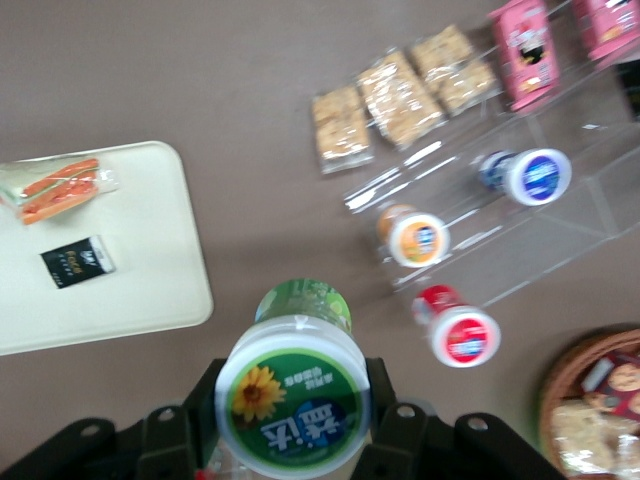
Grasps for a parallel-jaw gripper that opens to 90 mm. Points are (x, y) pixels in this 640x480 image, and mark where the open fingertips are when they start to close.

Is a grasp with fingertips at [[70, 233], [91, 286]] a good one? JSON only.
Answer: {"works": true}

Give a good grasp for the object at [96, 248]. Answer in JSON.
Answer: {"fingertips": [[70, 235], [94, 284]]}

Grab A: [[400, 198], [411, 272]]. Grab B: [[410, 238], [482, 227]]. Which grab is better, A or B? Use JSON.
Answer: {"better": "A", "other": "finger_hits_object"}

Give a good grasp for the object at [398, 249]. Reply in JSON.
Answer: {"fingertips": [[387, 263], [434, 206]]}

